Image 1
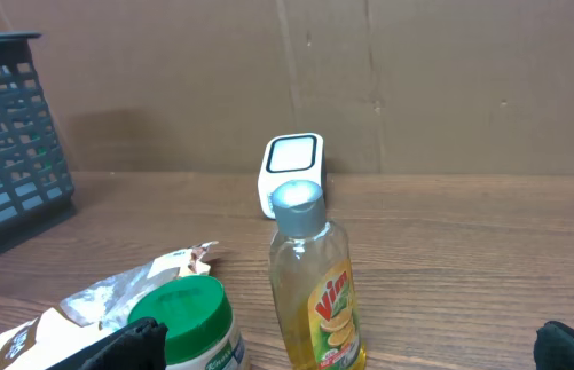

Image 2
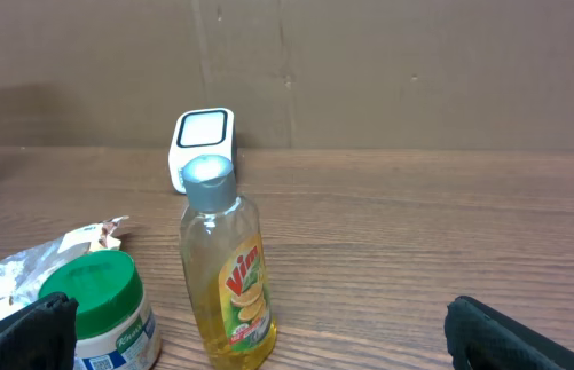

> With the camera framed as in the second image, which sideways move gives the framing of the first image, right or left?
left
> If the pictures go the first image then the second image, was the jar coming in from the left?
no
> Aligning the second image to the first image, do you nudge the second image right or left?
right
